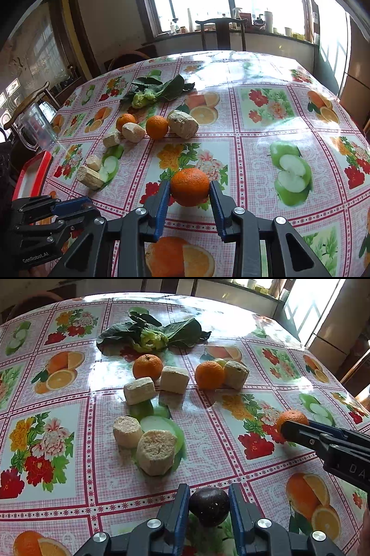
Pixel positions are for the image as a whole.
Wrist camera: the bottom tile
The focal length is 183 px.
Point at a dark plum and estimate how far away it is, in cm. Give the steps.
Location: (209, 505)
Edges: (196, 517), (225, 491)
Size in pixels = sqrt((225 - 196)^2 + (517 - 491)^2) = 39 px
Actual size ≈ 2.5 cm
Distance from the camera = focal length * actual size / size in pixels = 183 * 2.5 / 39 = 11.7 cm
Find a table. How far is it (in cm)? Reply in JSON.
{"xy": [104, 484], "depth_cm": 11.9}
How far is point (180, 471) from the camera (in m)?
0.14
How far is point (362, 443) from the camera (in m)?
0.14
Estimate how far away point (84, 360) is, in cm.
18.9
